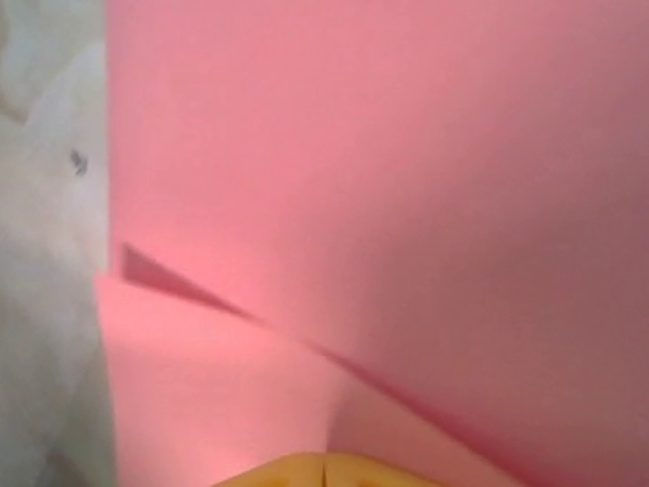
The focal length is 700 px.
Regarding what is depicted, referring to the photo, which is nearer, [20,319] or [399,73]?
[399,73]

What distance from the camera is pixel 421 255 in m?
0.08

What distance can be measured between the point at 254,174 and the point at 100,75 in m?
0.04

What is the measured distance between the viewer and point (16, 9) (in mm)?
126

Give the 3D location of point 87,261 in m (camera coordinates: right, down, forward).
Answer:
(-0.043, 0.003, 0.126)

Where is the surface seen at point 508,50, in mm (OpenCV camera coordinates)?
(18, -19, 68)

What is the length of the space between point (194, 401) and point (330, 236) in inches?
1.63

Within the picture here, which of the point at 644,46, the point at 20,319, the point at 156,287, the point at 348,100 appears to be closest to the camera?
the point at 644,46

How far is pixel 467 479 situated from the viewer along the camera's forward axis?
0.266 ft

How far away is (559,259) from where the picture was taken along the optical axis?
0.07 metres

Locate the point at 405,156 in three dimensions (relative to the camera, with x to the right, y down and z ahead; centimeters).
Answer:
(0.9, -1.0, 7.8)

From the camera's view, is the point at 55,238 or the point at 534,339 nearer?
the point at 534,339

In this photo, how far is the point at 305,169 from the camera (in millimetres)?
88

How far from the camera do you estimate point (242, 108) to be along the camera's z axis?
3.68 inches

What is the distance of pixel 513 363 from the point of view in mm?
74

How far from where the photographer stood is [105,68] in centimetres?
11.2

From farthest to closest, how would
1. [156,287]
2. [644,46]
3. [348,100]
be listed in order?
[156,287] → [348,100] → [644,46]

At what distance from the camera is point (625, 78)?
0.203 ft

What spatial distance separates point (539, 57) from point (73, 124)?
0.09 metres

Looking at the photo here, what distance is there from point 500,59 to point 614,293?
25 mm

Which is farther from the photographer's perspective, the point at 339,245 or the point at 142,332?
the point at 142,332

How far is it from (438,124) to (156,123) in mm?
49

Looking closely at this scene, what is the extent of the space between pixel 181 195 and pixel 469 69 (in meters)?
0.05
